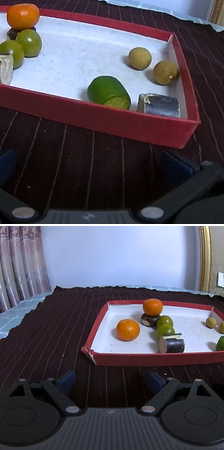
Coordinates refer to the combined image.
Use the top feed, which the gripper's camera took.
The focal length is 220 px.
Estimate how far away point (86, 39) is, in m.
0.311
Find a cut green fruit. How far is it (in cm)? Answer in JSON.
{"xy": [109, 92], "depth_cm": 17.3}
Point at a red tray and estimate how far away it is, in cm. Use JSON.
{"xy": [66, 116], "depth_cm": 17.1}
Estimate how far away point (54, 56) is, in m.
0.266
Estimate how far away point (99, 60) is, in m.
0.267
